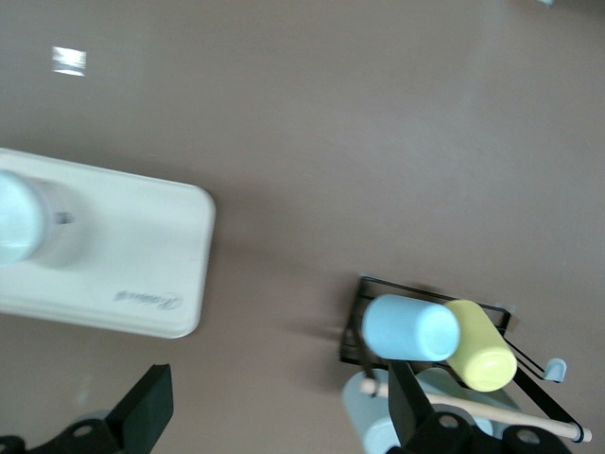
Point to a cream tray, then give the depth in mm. (143, 265), 507 mm
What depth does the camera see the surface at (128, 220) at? 494 mm
